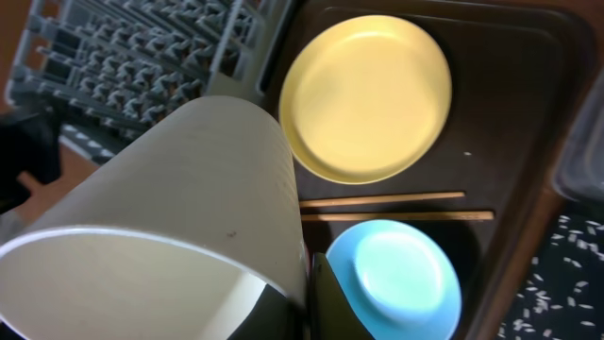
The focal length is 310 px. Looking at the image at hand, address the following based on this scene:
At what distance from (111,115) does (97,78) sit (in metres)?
0.154

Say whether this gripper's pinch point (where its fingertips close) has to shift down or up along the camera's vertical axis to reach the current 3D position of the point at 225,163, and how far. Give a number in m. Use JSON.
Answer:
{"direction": "up", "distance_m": 0.036}

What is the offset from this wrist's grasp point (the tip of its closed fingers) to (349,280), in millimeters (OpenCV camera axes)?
(53, 82, 224)

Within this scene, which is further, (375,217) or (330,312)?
(375,217)

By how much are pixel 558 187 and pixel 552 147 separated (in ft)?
0.112

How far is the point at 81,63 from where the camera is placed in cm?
58.9

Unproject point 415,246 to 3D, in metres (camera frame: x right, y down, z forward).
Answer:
(0.114, 0.076, 0.299)

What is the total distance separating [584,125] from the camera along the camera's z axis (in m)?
0.249

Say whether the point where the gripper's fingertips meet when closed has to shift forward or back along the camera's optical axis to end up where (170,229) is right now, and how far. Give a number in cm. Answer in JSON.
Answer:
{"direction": "back", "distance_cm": 3.1}

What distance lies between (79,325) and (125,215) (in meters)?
0.061

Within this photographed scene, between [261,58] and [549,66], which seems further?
[261,58]

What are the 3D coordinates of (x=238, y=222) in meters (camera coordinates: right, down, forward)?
(-0.015, 0.013, 0.074)

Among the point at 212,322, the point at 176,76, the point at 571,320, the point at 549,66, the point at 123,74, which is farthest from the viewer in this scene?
the point at 123,74

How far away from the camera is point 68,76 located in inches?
23.73

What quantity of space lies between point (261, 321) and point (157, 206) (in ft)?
0.110

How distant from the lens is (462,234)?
28.4 cm

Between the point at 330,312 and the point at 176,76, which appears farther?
the point at 176,76

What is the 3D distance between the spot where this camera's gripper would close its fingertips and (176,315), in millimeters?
52

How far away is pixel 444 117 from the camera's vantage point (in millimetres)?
284

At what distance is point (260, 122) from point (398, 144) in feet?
0.752

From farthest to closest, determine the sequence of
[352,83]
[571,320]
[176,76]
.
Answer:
1. [176,76]
2. [352,83]
3. [571,320]

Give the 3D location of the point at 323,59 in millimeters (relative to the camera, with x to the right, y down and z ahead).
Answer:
(29, -131, 365)

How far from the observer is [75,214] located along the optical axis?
66mm

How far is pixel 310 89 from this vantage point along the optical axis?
1.220 ft

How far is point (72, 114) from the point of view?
0.553 m

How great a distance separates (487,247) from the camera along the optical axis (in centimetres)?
27.4

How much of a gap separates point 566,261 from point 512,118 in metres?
0.127
